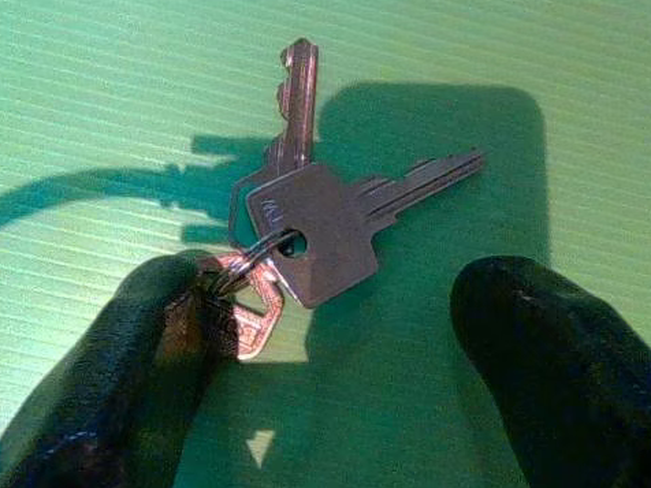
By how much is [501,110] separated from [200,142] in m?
0.063

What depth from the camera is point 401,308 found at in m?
0.104

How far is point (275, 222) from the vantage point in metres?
0.101

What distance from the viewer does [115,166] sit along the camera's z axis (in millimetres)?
107

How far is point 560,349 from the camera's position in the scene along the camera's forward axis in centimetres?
8.5

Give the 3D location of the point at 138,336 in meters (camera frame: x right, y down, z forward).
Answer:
(-0.023, 0.012, 0.067)

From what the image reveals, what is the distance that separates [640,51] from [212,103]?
94 mm

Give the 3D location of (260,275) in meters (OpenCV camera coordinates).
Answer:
(-0.012, 0.006, 0.100)

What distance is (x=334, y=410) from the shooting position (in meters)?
0.101

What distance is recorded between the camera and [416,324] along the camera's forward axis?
0.102m

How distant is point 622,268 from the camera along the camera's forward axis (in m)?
0.106

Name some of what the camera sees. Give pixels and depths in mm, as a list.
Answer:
- keys (308, 218): 103 mm

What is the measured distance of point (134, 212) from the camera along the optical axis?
0.350ft

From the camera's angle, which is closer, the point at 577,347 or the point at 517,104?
the point at 577,347

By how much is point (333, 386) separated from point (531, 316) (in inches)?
1.45

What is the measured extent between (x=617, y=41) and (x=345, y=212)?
0.074 m

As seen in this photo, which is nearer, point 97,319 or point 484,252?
point 97,319
